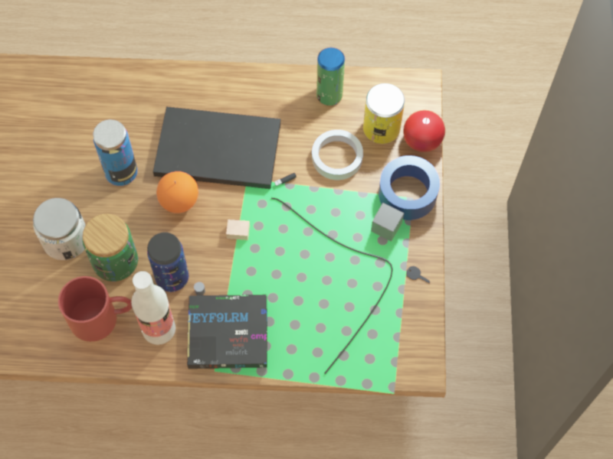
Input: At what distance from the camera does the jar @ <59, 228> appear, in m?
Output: 1.97 m
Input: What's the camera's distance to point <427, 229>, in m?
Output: 2.08 m
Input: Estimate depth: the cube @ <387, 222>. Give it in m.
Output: 2.04 m
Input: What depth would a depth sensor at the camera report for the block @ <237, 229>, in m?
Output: 2.06 m
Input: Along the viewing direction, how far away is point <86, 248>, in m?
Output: 1.95 m
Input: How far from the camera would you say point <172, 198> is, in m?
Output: 2.04 m
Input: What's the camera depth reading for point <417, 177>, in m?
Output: 2.12 m
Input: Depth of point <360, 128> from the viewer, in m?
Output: 2.18 m
